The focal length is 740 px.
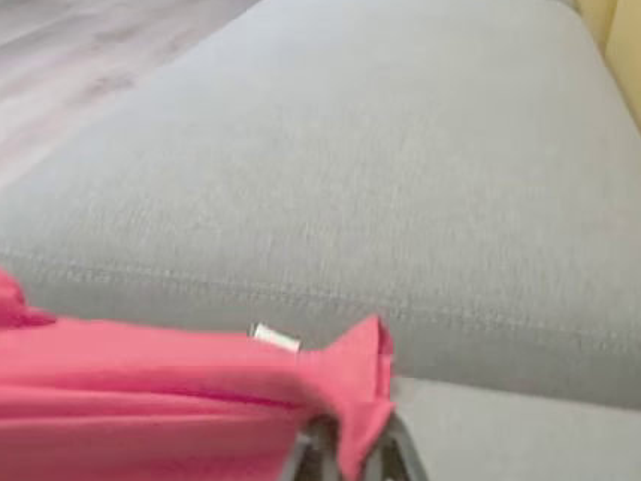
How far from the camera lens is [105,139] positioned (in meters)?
0.629

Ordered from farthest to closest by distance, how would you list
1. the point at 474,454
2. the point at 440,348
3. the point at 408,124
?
the point at 408,124
the point at 440,348
the point at 474,454

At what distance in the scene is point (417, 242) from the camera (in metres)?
0.497

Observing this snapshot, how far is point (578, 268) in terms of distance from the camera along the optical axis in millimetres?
482

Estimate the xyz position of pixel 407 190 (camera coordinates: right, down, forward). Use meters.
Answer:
(0.063, -0.035, 0.548)

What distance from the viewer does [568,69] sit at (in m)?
0.909

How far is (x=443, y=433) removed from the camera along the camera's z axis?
0.987 feet

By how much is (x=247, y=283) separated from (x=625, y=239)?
10.62 inches

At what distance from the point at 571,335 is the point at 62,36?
2.245 m

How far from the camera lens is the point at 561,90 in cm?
82.5

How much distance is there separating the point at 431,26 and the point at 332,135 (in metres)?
0.451

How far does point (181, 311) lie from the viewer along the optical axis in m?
0.477

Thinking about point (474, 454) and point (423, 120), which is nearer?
point (474, 454)

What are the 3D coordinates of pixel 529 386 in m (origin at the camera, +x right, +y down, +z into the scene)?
(0.130, 0.089, 0.444)

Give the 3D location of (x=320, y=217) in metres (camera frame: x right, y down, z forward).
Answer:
(0.000, -0.015, 0.518)

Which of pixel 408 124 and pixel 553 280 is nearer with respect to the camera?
pixel 553 280

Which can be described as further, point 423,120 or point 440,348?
point 423,120

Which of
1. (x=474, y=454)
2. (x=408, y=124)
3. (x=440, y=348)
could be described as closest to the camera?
(x=474, y=454)

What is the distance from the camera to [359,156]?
0.594 m

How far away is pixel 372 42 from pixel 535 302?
0.535 meters

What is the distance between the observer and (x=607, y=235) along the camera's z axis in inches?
20.66

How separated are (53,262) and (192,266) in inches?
3.68

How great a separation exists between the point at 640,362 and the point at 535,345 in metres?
0.067
